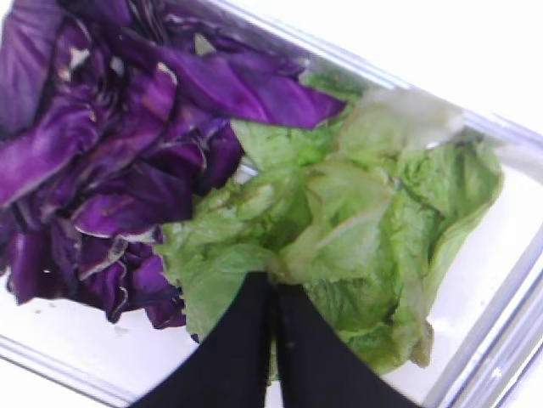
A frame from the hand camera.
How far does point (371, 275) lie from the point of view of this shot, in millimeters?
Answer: 144 mm
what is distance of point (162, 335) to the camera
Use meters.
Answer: 0.195 m
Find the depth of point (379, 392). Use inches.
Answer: 2.6 in
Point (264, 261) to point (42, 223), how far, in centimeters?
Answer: 8.4 cm
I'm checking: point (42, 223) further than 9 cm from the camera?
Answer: yes
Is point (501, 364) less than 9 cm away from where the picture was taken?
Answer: no
